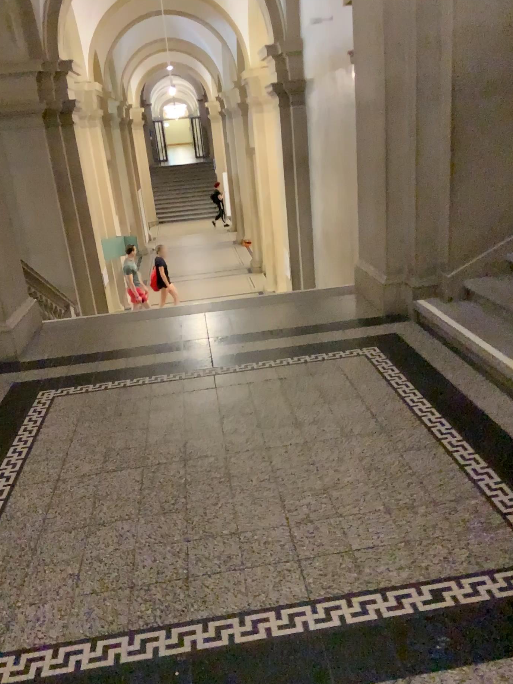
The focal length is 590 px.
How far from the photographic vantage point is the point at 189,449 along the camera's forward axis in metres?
2.99

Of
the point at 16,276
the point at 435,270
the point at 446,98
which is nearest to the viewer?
the point at 446,98

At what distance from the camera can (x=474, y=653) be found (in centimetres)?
173

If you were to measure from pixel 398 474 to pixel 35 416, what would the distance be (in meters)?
2.13

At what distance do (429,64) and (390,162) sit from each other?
0.70 m

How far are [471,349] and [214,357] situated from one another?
1.69 metres

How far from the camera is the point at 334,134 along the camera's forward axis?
4.97 metres

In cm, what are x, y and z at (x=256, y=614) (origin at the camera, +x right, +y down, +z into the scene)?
(0, 88, 194)

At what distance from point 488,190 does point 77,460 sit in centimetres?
321

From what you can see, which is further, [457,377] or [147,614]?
[457,377]

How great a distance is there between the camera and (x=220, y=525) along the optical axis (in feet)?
7.86

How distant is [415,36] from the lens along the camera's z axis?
13.0 feet

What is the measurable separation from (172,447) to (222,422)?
339 millimetres

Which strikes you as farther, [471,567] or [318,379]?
[318,379]

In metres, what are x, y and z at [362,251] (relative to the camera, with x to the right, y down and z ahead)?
(0.86, -0.73, 4.78)

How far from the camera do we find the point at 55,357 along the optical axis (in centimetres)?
441

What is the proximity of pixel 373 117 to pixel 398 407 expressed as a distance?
2.44 meters

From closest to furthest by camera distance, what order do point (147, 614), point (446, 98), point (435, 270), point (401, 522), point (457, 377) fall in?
point (147, 614), point (401, 522), point (457, 377), point (446, 98), point (435, 270)

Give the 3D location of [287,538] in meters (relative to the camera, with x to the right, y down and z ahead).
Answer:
(0.12, 0.75, 2.28)

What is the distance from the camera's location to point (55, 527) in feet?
8.09

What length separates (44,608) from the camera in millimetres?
2049

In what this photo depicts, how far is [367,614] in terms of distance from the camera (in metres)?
1.89
